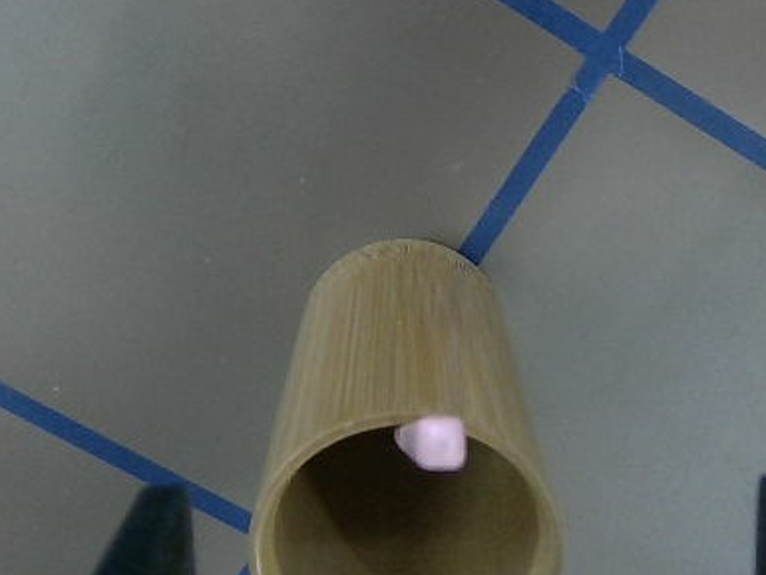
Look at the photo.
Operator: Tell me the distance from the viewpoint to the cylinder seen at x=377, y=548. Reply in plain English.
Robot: Depth: 30.0 cm.
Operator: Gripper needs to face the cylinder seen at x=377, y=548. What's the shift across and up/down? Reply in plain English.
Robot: Roughly 2.0 cm left and 7.9 cm down.
